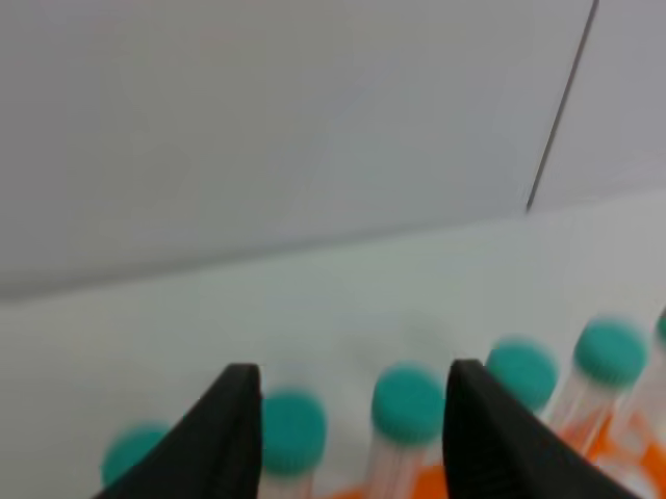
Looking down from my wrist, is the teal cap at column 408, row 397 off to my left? no
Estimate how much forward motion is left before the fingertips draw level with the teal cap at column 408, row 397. 4.1 cm
